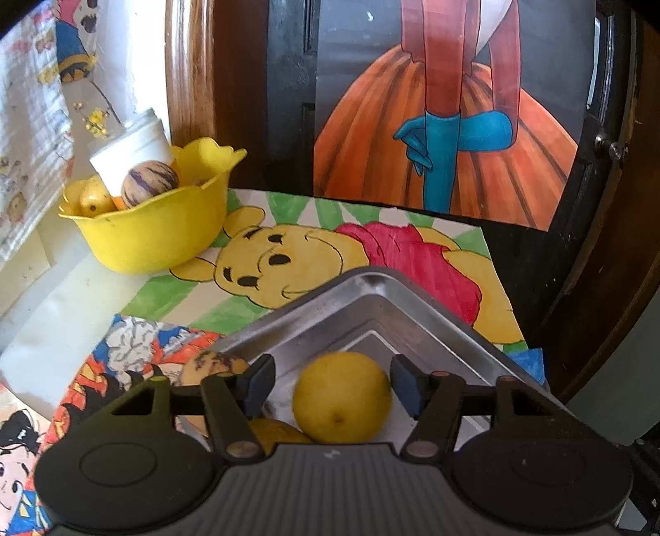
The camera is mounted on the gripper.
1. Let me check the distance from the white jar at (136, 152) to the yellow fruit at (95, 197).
3.4in.
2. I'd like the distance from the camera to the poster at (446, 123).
20.4in.
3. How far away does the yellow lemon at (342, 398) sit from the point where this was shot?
4.7in.
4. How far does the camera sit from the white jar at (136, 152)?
8.4in.
